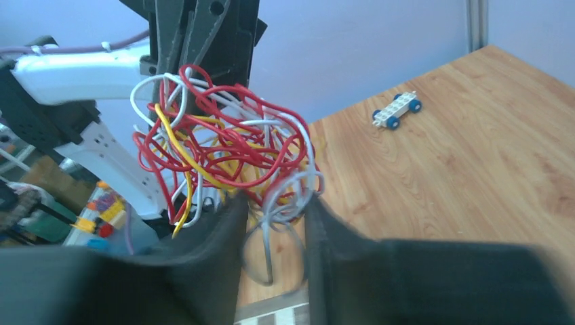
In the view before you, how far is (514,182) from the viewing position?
0.443 meters

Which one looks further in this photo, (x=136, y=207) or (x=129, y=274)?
(x=136, y=207)

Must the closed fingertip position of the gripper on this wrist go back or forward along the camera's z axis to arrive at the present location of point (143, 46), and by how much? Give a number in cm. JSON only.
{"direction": "forward", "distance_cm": 17.2}

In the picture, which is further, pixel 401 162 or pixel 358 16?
pixel 358 16

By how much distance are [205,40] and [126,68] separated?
0.659 ft

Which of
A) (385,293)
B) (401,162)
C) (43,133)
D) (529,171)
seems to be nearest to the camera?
(385,293)

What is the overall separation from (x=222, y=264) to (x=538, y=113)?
2.095ft

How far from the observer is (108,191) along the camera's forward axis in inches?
36.54

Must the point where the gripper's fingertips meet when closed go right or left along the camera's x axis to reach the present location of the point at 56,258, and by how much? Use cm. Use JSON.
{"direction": "left", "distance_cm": 2.0}

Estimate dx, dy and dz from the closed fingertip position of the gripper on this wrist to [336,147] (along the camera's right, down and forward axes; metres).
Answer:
(0.127, -0.049, 0.529)

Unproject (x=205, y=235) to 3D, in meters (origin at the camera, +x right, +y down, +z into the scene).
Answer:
(-0.023, 0.022, 0.085)

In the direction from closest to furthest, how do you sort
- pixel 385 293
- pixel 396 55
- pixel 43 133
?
pixel 385 293, pixel 43 133, pixel 396 55

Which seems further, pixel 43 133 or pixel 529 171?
pixel 529 171

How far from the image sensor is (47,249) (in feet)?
0.110

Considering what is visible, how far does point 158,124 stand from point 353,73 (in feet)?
2.255

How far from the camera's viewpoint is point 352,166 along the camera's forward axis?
0.616 meters

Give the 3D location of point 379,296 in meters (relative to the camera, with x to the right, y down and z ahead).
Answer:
(0.010, 0.014, 0.030)

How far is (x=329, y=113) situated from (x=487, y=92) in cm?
36.9

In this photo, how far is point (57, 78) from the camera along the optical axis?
33.7 centimetres

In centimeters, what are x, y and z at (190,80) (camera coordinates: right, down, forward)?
(-5.0, -4.3, 15.6)

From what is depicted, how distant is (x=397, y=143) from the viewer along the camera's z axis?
0.603m

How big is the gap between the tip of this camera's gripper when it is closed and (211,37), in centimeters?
9.5

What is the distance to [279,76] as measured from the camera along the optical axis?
2.436ft

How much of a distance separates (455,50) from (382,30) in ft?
0.680

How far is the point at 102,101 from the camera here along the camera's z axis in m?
0.753

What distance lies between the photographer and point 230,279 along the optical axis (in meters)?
0.090

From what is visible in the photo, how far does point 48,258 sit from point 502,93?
0.720 m
